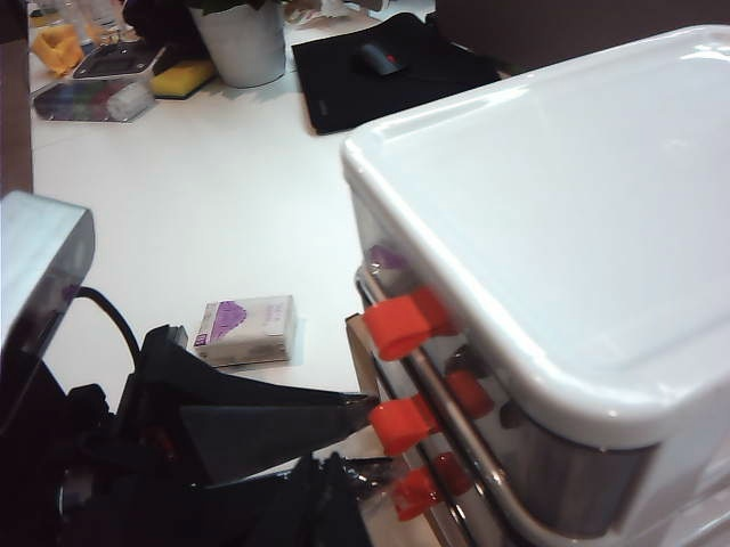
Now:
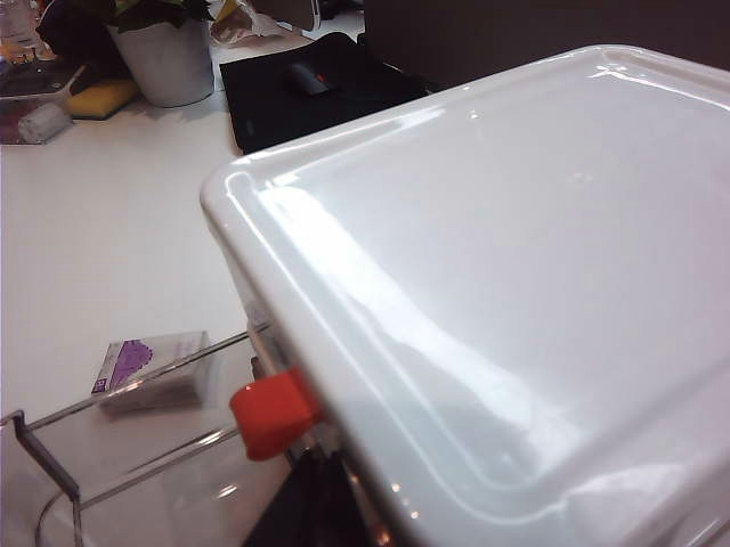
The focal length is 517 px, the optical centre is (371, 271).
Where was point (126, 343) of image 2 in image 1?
[221, 303]
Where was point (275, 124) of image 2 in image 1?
[347, 104]
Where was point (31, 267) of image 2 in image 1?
[128, 234]
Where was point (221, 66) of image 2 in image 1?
[294, 47]
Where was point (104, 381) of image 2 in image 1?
[204, 336]
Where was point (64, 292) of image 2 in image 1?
[159, 257]
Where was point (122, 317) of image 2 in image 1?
[213, 281]
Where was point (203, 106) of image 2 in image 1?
[276, 87]
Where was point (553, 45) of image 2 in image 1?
[635, 23]
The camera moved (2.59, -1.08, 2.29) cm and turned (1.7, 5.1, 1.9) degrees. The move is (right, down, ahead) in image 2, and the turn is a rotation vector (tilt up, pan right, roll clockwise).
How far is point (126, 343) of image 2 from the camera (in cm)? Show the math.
Same point in image 1: (221, 303)
Lens distortion: small
Corrected for the turn = (221, 303) rotated by (-1.7, -5.1, -1.9) degrees = (171, 326)
Disparity in x = 171 − 126 = 45 px
Pixels from centre = 171 − 371 = -200 px
Depth = (focal length × move right − pixels from centre × move ahead) ÷ disparity = (517 × 2.59 − (-200) × 2.29) ÷ 45 = (1339.03 − (-458)) ÷ 45 = 1797.03 ÷ 45 = 39.9 cm
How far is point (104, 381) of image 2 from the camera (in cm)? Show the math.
Same point in image 1: (204, 336)
Lens distortion: small
Corrected for the turn = (204, 336) rotated by (-1.7, -5.1, -1.9) degrees = (153, 361)
Disparity in x = 153 − 104 = 49 px
Pixels from centre = 153 − 371 = -218 px
Depth = (focal length × move right − pixels from centre × move ahead) ÷ disparity = (517 × 2.59 − (-218) × 2.29) ÷ 49 = (1339.03 − (-499.22)) ÷ 49 = 1838.25 ÷ 49 = 37.5 cm
